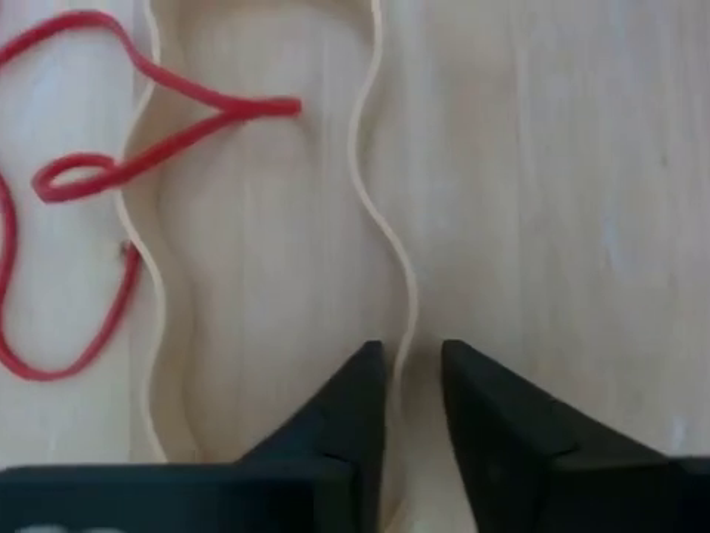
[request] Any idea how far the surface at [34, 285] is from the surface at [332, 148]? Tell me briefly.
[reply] roughly 7.9 cm
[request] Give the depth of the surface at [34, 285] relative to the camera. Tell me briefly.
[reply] Somewhere near 11.6 cm.
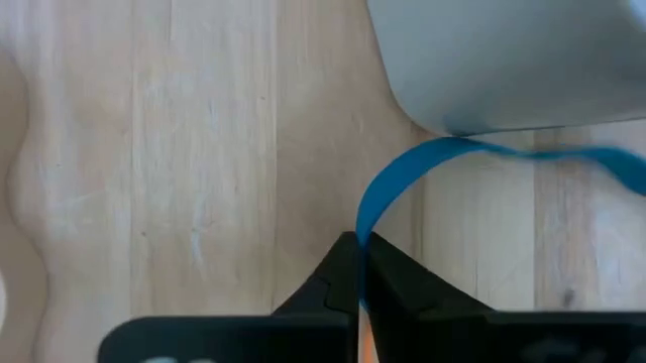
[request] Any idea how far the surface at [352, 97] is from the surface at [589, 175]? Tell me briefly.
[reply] roughly 9.1 cm
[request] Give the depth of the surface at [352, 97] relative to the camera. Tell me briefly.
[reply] Somewhere near 10.8 cm.
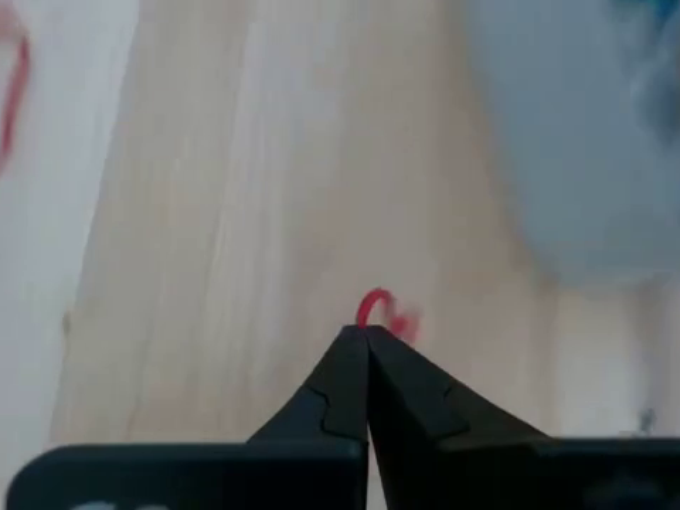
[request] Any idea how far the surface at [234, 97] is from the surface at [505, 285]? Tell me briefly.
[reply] roughly 14.1 cm
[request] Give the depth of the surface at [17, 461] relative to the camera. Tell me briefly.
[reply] Somewhere near 14.5 cm.
